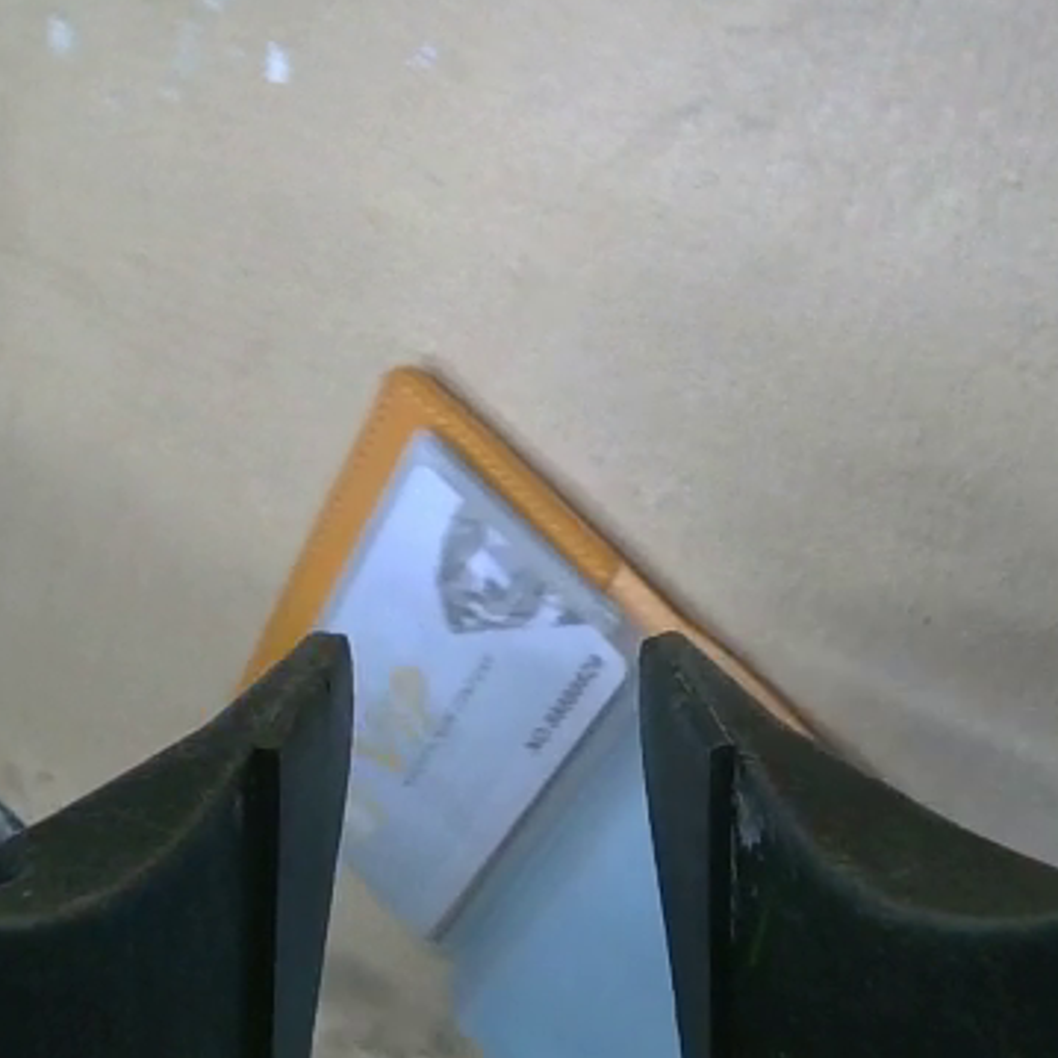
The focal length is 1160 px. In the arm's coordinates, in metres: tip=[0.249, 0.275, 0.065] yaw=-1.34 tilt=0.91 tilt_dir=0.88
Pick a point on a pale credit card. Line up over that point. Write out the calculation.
Pale credit card: at (487, 667)
Going straight down, the gripper lands at: (697, 574)
Gap right in the image ≈ -0.037 m
Gap up in the image ≈ -0.021 m
Image right, in the arm's axes = (cos(yaw), sin(yaw)) = (cos(-1.34), sin(-1.34)) = (0.229, -0.973)
Image up, in the arm's axes = (-sin(yaw), cos(yaw)) = (0.973, 0.229)
Move = gap right · image right + gap up · image up = -0.037 · (0.229, -0.973) + (-0.021) · (0.973, 0.229) = (-0.029, 0.031) m
New position = tip + move = (0.249, 0.275) + (-0.029, 0.031) = (0.220, 0.306) m
Distance to move = √((-0.029)² + 0.031²) = 0.042 m
Lined up before moving (within 0.02 m)? 0.042 ≥ 0.02, so no
